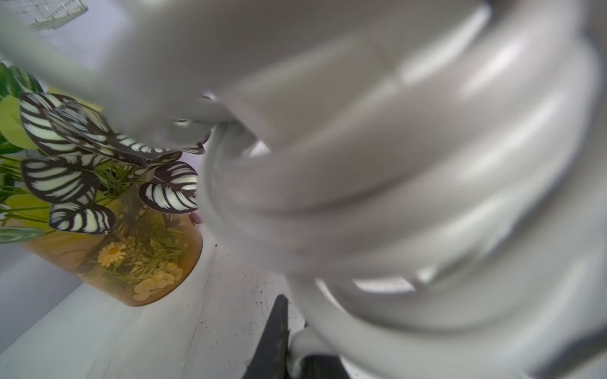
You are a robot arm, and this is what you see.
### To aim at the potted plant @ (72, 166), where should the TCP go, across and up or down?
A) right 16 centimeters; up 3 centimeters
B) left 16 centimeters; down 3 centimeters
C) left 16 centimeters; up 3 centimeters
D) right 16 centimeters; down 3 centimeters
C) left 16 centimeters; up 3 centimeters

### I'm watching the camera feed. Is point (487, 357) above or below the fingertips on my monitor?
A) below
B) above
A) below

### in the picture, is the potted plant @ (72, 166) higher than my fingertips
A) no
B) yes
B) yes

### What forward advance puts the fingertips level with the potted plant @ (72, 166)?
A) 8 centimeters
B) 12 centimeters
A) 8 centimeters

